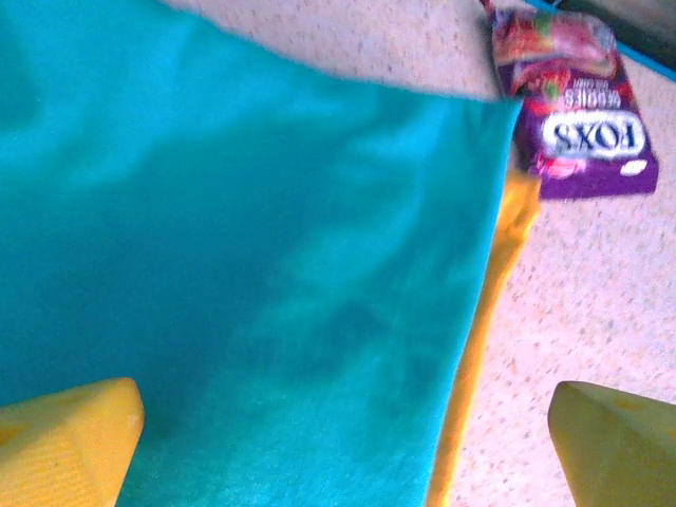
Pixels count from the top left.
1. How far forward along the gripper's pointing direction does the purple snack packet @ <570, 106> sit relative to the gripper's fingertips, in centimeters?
24.5 centimeters
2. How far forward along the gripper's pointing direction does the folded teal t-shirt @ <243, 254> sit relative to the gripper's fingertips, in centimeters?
4.7 centimeters
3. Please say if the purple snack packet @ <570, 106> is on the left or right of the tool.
right
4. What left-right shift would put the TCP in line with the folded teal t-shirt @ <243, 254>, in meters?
left 0.032 meters
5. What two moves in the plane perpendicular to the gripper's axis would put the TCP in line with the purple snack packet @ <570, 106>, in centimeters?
right 16.2 centimeters and up 3.4 centimeters
